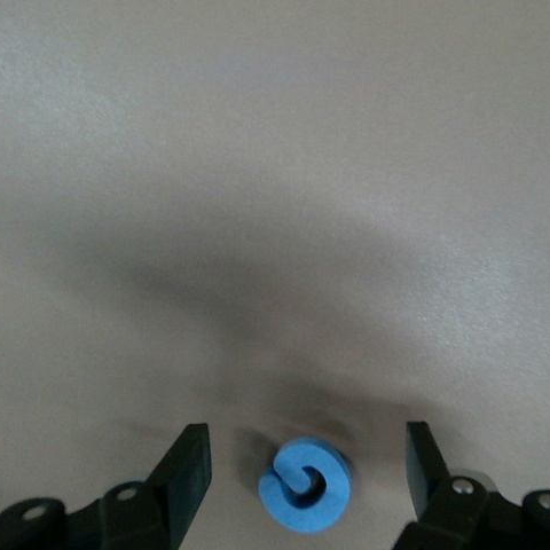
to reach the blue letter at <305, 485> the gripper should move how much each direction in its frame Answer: 1 millimeter to the left, 14 millimeters down, 8 millimeters back
